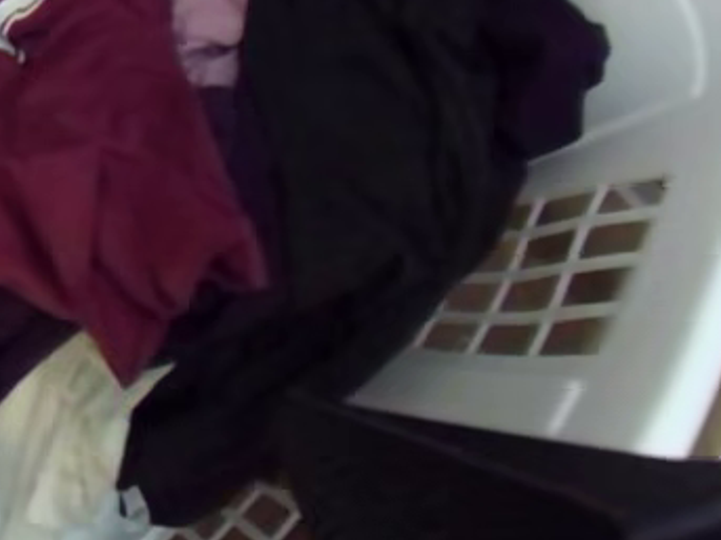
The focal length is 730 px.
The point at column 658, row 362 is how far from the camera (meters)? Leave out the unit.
0.208
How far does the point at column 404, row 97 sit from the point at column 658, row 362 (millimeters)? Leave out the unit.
141
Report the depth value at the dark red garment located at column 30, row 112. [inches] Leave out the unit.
9.7
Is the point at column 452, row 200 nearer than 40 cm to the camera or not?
yes
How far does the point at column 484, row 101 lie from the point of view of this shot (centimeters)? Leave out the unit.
29.0
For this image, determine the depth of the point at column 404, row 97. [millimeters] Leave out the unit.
283
